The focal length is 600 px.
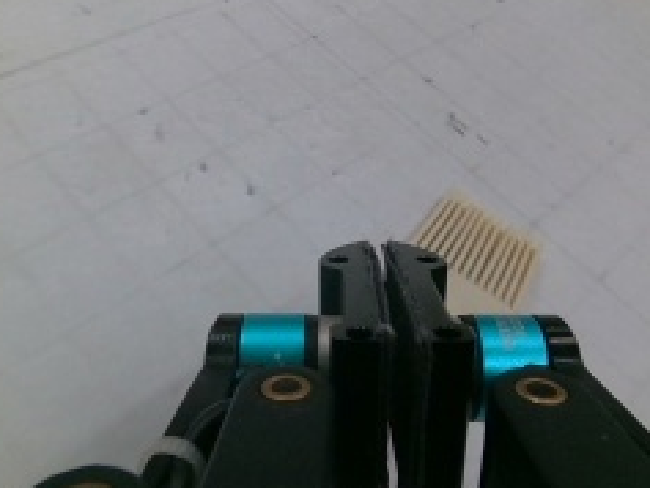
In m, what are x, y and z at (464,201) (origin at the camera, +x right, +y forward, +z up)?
(0.040, 0.173, 0.012)

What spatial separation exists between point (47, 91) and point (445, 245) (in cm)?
11.7

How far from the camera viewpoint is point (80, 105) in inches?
6.46

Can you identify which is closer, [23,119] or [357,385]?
[357,385]

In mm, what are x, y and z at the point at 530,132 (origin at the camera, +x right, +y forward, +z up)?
(67, 197, 36)

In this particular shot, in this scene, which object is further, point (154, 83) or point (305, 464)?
point (154, 83)

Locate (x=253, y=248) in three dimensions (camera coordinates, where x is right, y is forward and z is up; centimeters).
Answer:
(-1.8, 14.8, -0.1)

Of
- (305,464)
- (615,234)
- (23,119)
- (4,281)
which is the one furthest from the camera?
(615,234)

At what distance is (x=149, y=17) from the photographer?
0.627 feet

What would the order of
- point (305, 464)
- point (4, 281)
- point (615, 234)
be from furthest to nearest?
point (615, 234) > point (4, 281) > point (305, 464)

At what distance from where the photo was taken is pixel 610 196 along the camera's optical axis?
0.187m

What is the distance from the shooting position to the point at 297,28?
20.3 centimetres

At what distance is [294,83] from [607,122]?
111 millimetres

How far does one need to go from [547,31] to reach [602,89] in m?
0.033

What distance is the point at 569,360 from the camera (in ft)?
0.245

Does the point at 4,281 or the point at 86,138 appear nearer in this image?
the point at 4,281

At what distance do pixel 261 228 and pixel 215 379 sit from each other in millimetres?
79

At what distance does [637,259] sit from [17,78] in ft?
0.602

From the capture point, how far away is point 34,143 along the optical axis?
15.3cm

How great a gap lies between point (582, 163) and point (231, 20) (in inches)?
4.87

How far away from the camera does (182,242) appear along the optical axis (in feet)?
0.476

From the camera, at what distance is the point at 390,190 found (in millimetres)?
169

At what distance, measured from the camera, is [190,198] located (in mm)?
153
